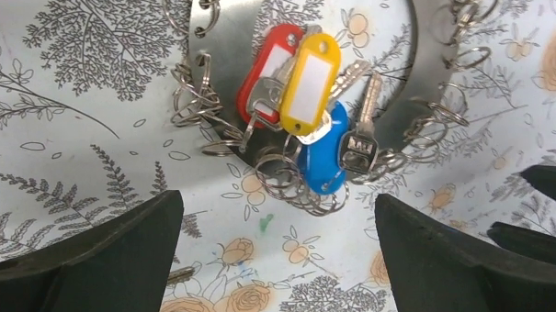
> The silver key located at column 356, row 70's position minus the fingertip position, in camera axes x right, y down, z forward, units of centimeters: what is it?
3.9, -6.1, 3.2
